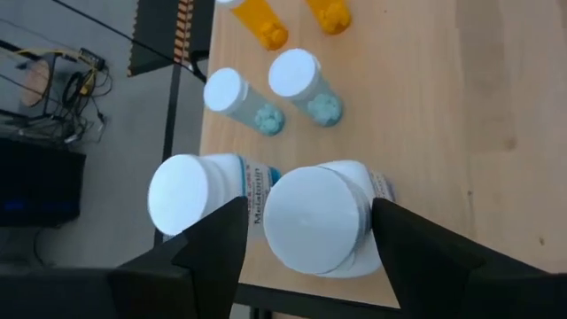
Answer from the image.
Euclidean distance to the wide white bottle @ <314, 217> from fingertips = 1.0cm.
